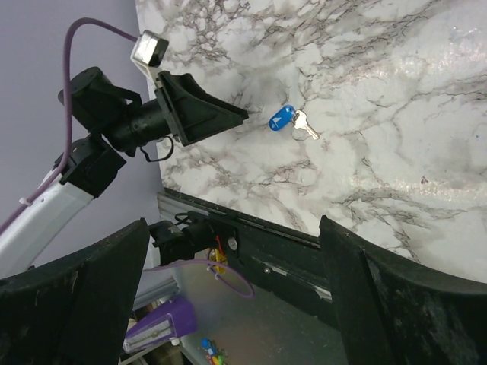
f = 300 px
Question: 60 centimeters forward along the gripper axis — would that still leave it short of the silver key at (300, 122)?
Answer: no

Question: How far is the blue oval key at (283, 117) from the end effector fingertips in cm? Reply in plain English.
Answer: It's 32.7 centimeters.

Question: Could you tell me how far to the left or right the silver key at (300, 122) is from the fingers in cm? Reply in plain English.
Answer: I'd say 8.7 centimeters to the right.

